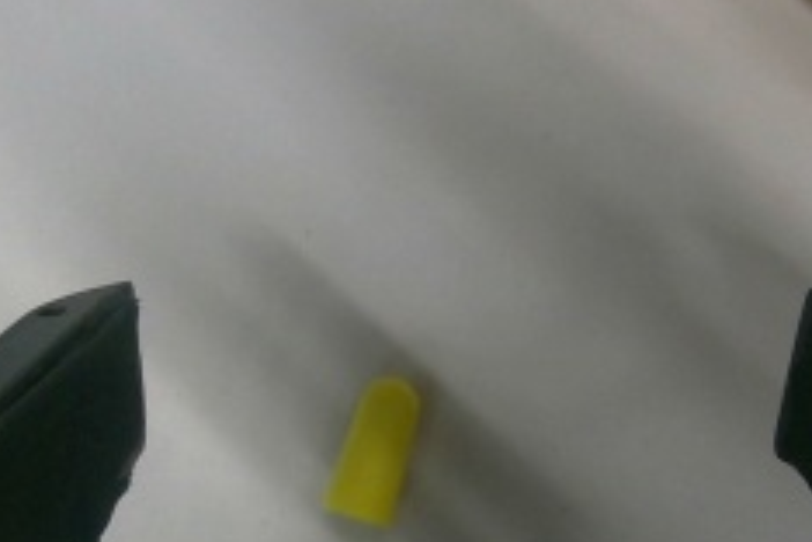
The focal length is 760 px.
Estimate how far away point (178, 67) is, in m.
0.151
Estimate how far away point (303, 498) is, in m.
0.136
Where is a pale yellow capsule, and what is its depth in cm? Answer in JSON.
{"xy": [373, 463], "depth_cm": 12.7}
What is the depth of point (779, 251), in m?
0.141
